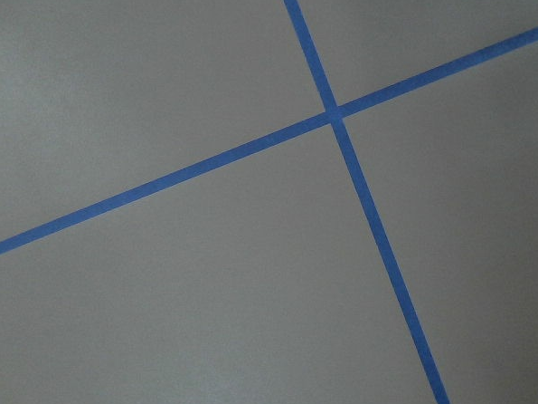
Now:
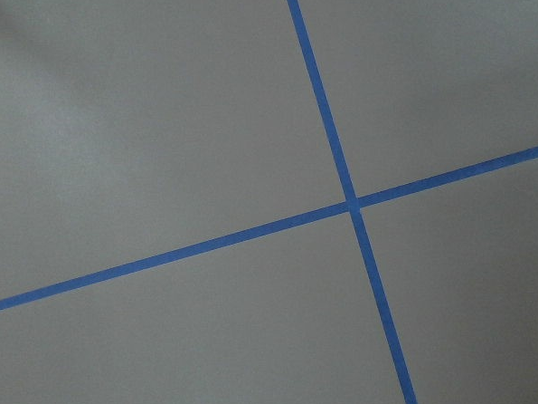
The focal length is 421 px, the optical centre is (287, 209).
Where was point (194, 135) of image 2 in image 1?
[137, 49]
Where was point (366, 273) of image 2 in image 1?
[355, 192]
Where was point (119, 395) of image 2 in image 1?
[93, 355]
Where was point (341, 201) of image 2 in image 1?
[321, 112]
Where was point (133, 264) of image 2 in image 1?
[86, 209]
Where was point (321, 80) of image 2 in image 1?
out of view
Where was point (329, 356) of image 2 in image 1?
[321, 288]
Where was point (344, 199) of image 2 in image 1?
[323, 110]
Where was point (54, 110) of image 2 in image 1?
out of view
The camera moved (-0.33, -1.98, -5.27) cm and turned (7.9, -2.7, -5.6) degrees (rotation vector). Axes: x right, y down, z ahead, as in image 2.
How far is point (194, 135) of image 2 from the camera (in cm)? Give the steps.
In image 1: (137, 49)
Lens distortion: small
Corrected for the turn = (137, 49) rotated by (-7.9, 2.7, 5.6) degrees = (177, 102)
Parallax in y = 102 - 135 = -33 px
Pixels from centre = 102 - 209 = -107 px
Depth = (focal length × move down - pixels from centre × move ahead) / parallax = (421 × (-1.98) - (-107) × (-5.27)) / (-33) = (-833.58 - 563.89) / (-33) = -1397.47 / (-33) = 42.3 cm
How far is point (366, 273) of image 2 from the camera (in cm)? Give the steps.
In image 1: (355, 192)
Lens distortion: small
Corrected for the turn = (355, 192) rotated by (-7.9, 2.7, 5.6) degrees = (374, 258)
Parallax in y = 258 - 273 = -15 px
Pixels from centre = 258 - 209 = 49 px
Depth = (focal length × move down - pixels from centre × move ahead) / parallax = (421 × (-1.98) - 49 × (-5.27)) / (-15) = (-833.58 - (-258.23)) / (-15) = -575.35 / (-15) = 38.4 cm
